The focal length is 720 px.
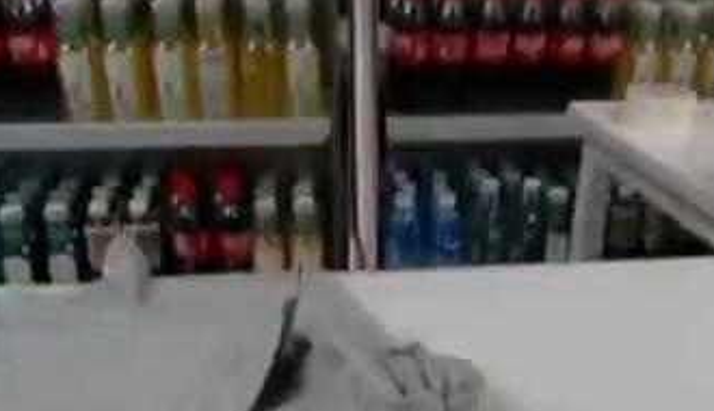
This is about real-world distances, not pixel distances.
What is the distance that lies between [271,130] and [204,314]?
0.787 metres

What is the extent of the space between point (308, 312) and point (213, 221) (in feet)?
2.777

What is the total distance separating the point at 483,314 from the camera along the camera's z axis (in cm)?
48.6

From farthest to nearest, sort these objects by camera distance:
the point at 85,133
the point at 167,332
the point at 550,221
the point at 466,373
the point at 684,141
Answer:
the point at 550,221 → the point at 85,133 → the point at 684,141 → the point at 167,332 → the point at 466,373

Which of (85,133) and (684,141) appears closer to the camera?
(684,141)

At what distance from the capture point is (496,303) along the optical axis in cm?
50.0

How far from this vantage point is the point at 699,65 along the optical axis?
51.58 inches

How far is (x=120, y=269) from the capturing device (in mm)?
527

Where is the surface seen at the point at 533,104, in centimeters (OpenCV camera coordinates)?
(32.3, -18.2, 131.3)

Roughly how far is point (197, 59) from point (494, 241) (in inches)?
24.45

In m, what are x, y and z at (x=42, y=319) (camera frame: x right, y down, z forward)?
(-0.207, 0.075, 0.481)

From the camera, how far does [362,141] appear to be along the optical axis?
1.162 metres

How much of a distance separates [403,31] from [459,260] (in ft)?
1.424

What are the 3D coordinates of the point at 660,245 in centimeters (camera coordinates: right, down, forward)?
(60.7, 7.8, 138.7)

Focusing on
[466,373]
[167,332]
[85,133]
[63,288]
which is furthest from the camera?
[85,133]

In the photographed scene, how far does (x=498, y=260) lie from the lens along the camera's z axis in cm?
138.2

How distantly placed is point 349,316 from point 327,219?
0.879 meters

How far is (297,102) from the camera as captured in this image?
1260 mm

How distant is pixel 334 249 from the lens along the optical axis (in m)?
1.310

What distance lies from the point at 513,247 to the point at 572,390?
39.13 inches

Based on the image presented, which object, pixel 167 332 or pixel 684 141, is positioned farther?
pixel 684 141

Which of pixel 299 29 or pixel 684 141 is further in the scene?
pixel 299 29

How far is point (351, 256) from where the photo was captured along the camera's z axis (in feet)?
4.071
